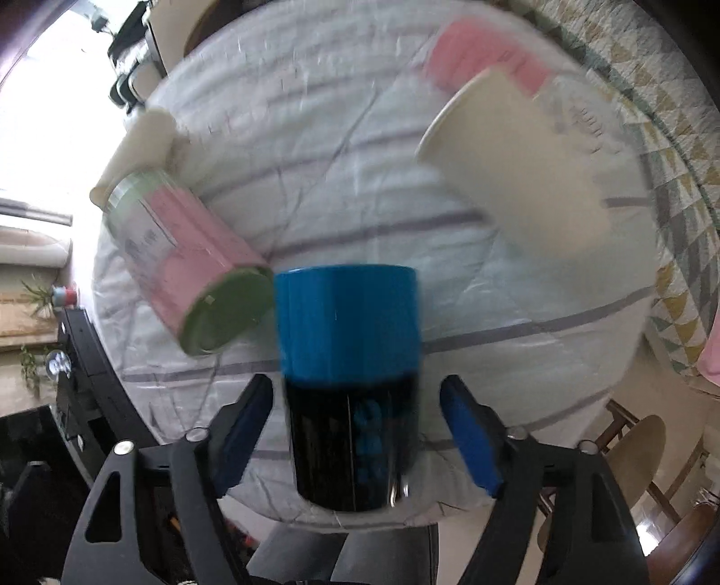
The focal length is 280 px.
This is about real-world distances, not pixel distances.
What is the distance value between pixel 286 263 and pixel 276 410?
0.302 ft

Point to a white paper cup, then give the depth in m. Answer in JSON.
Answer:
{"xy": [518, 167], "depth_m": 0.090}

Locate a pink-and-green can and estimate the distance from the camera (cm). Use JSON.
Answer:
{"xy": [180, 252], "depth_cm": 11.0}

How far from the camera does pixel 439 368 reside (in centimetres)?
14.6

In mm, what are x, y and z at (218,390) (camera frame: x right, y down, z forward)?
(-95, 58, 172)

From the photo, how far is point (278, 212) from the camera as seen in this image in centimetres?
16.4

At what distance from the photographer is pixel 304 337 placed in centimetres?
9.7

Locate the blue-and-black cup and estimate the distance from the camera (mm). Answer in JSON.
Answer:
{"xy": [349, 387], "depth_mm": 93}

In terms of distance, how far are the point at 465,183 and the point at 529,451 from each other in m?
0.113

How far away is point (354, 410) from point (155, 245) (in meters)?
0.121

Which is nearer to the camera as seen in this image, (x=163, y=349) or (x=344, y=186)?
(x=344, y=186)

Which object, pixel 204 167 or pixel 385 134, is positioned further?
pixel 204 167

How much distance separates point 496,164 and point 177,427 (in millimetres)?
277

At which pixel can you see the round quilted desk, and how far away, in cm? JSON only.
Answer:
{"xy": [315, 149], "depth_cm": 16.0}

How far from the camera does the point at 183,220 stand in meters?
0.124

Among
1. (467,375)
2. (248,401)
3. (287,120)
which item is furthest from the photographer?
(287,120)

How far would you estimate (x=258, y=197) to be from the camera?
16.7 cm

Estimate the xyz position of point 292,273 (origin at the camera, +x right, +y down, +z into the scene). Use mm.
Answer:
(-23, -13, 100)

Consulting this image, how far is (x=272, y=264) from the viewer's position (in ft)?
0.540

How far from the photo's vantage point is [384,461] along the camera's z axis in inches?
3.62

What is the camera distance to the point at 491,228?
0.139m
